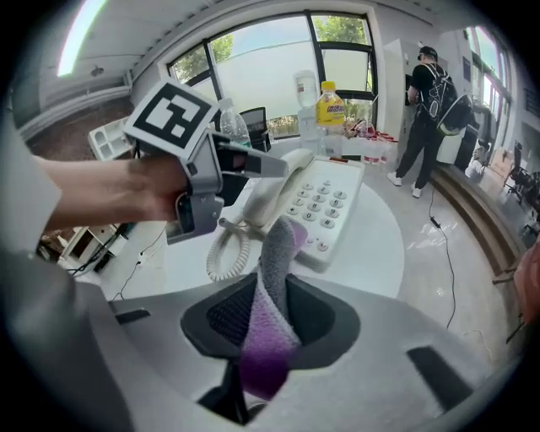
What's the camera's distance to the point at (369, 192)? 9.7 in
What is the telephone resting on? It is resting on a round white table.
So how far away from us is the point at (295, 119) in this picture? 76.1 in
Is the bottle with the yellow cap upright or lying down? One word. Upright
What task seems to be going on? Someone seems to be using grippers to wipe a telephone with a cloth.
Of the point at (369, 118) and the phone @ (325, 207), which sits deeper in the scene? the point at (369, 118)
